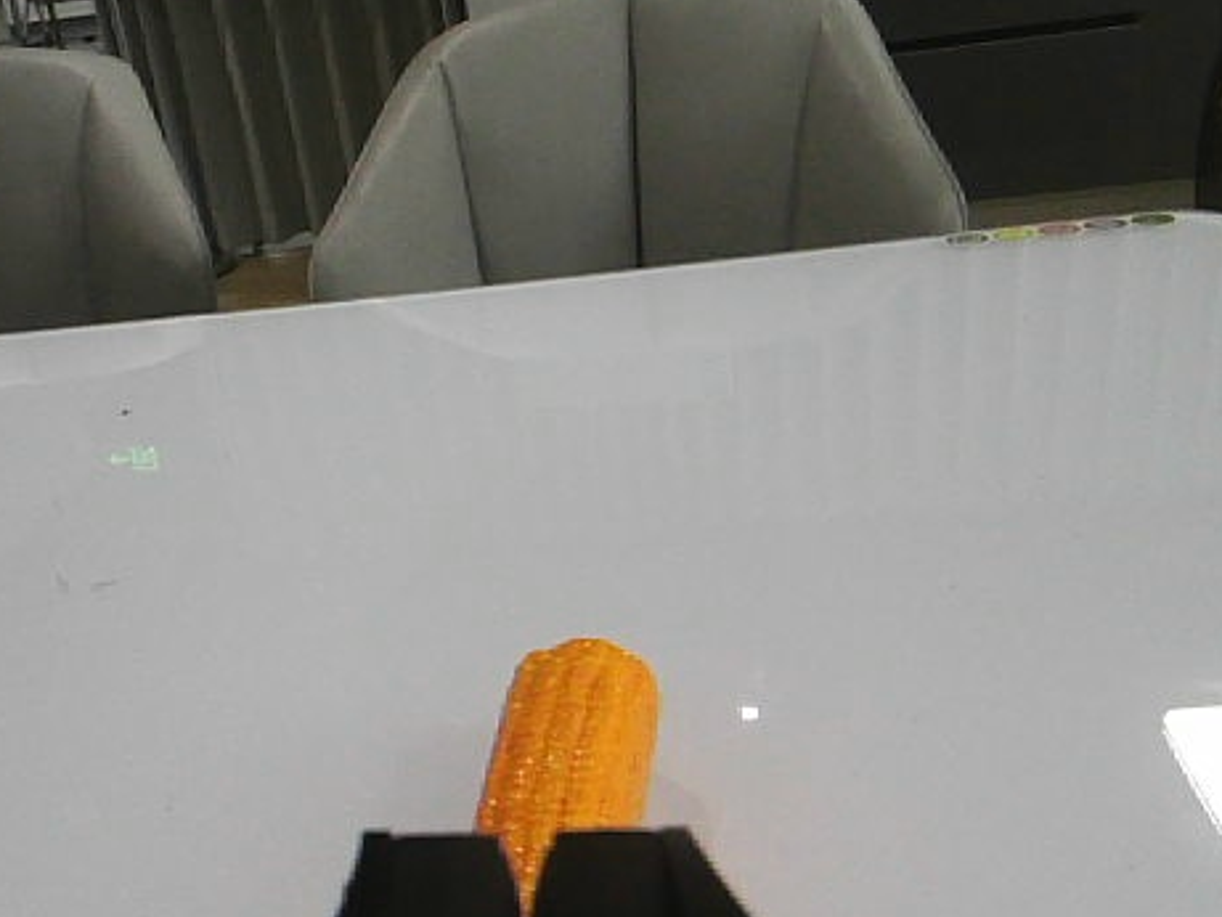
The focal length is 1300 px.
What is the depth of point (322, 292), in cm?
97.2
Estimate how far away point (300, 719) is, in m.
0.454
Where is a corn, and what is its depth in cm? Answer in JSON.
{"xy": [573, 735], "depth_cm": 35.8}
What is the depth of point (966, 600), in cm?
46.8
